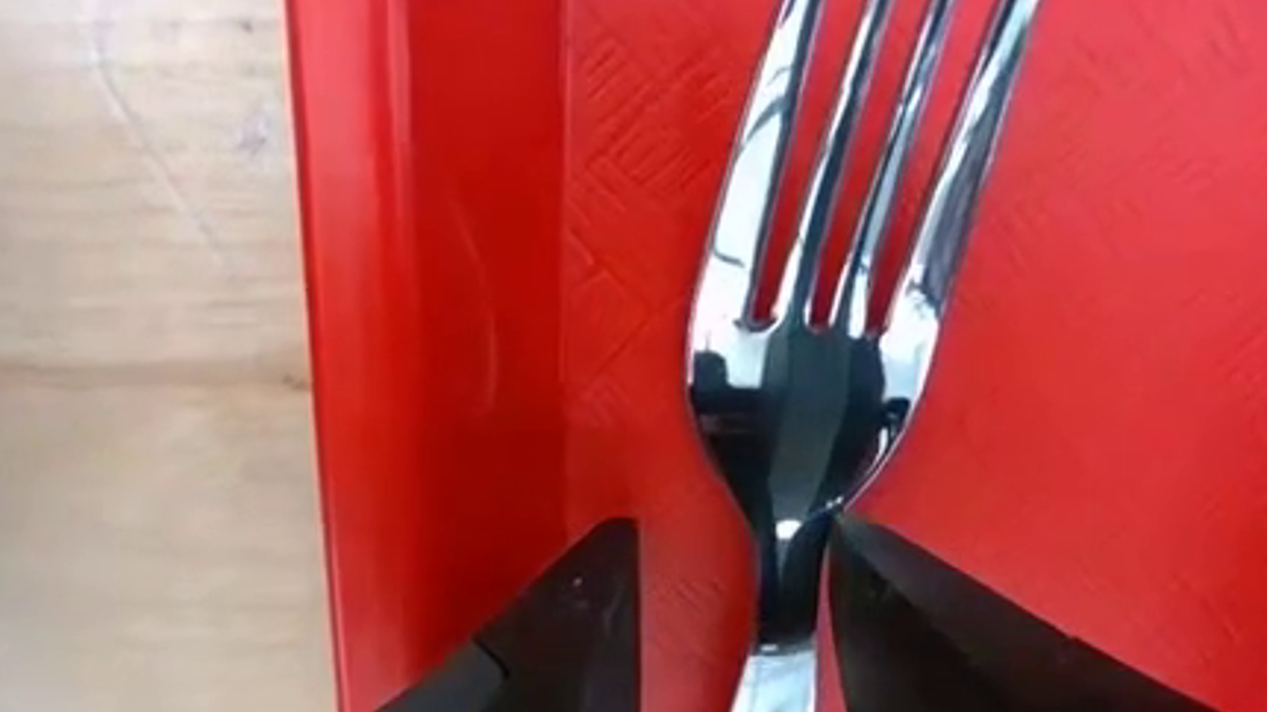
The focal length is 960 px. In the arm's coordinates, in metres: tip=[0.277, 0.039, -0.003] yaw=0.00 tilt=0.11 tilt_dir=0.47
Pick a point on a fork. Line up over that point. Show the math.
Fork: at (821, 407)
Where the gripper would land: (720, 551)
Gap right in the image ~ 0.010 m
Gap up in the image ~ 0.020 m
Image right, in the arm's axes = (cos(yaw), sin(yaw)) = (cos(0.00), sin(0.00)) = (1.000, 0.000)
Image up, in the arm's axes = (-sin(yaw), cos(yaw)) = (0.000, 1.000)
Move = gap right * image right + gap up * image up = 0.010 * (1.000, 0.000) + 0.020 * (0.000, 1.000) = (0.010, 0.020) m
Target = tip + move = (0.277, 0.039) + (0.010, 0.020) = (0.287, 0.059) m
Distance to move = sqrt(0.010**2 + 0.020**2) = 0.022 m
Lined up before the move (within 0.02 m)? 0.022 >= 0.02, so no
